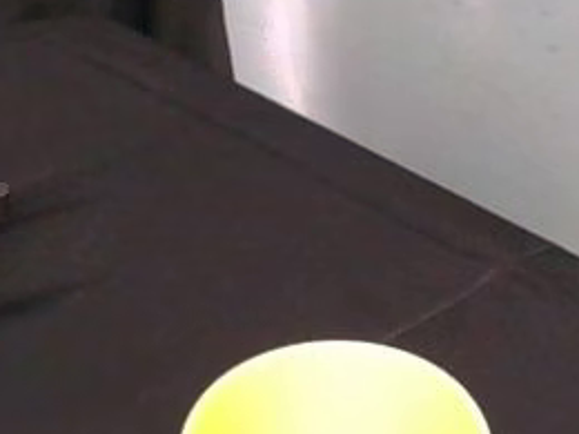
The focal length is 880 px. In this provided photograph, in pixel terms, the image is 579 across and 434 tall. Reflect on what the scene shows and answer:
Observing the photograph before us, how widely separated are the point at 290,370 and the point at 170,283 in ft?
0.987

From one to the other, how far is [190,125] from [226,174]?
0.274ft

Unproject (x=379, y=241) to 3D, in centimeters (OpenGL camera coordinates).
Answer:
(5.2, -1.5, -50.5)

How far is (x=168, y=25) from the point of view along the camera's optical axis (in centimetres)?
99.5

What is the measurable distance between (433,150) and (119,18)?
36.2 centimetres

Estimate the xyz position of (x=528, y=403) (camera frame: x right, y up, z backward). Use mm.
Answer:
(106, -83, -384)

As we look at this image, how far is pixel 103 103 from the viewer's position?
2.258 ft

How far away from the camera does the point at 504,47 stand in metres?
0.828

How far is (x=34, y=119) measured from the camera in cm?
66.7

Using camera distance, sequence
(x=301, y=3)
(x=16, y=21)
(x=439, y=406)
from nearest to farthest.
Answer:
(x=439, y=406)
(x=16, y=21)
(x=301, y=3)

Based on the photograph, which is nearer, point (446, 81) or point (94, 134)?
point (94, 134)

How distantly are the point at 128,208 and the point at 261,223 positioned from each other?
0.284 feet

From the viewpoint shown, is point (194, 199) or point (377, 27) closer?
point (194, 199)

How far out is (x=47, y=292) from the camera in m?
0.471

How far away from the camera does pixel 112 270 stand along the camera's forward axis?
48.7 cm

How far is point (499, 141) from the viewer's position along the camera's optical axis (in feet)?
2.862

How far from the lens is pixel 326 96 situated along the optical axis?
109.1cm

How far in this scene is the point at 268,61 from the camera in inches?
46.03

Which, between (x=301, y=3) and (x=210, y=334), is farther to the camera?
(x=301, y=3)

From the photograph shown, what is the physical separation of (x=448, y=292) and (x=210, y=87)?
1.059 feet

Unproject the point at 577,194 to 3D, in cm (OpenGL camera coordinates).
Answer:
(26.4, 2.0, -80.9)

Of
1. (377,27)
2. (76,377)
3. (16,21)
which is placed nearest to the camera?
(76,377)

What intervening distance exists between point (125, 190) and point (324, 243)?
14.3cm
